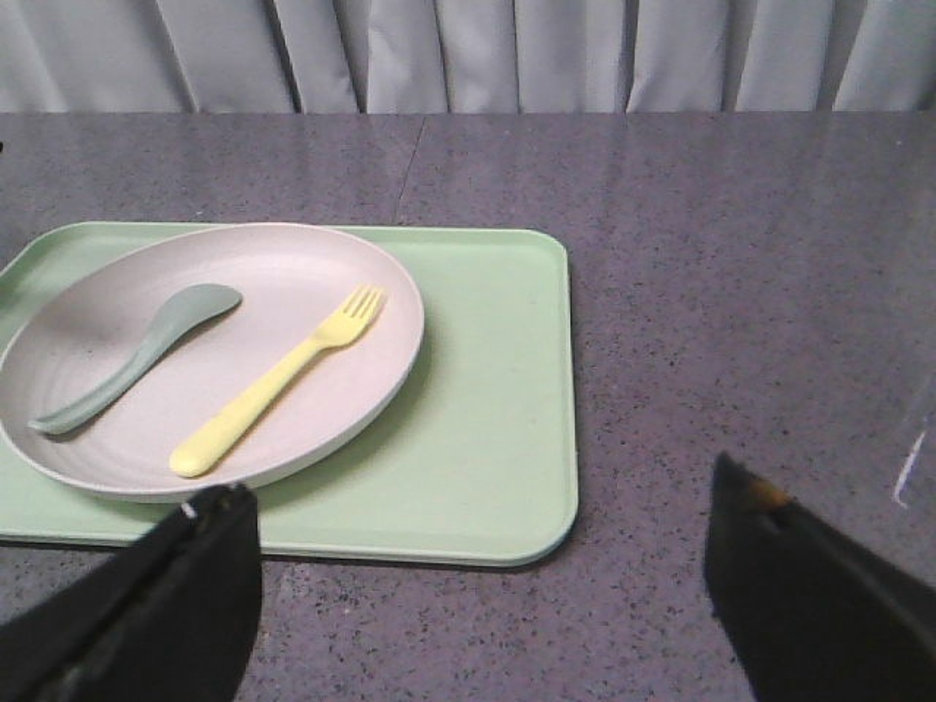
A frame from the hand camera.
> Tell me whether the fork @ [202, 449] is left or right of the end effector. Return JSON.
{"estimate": "left"}
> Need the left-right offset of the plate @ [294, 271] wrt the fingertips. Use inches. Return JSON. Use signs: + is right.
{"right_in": -4.6}
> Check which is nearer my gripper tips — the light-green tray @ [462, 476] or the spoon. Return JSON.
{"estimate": "light-green tray"}
